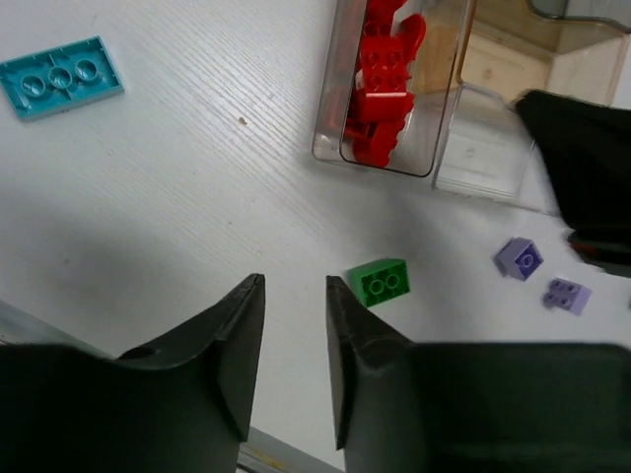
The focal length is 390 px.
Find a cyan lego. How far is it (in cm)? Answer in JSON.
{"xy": [60, 79], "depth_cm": 24.1}
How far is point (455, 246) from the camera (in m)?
0.387
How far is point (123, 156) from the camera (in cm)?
27.6
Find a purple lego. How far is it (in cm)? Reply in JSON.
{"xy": [566, 295], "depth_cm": 42.3}
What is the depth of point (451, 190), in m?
0.373
